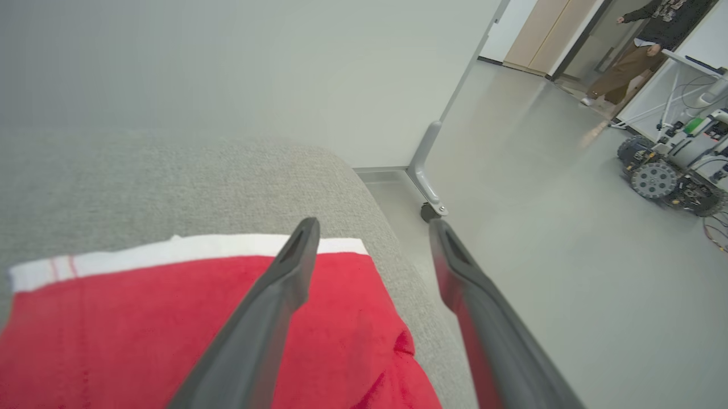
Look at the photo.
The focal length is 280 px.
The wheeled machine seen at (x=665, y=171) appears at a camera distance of 1.5m.
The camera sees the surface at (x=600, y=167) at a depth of 1.7m.
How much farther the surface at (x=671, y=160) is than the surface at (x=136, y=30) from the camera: 1.2m.
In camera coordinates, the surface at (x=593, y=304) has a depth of 0.9m.
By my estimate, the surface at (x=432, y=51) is 0.6m from the camera.
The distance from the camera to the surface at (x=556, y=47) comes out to 3.0m.
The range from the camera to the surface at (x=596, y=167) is 1.7m.
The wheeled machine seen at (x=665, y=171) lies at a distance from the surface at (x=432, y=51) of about 1.8m.
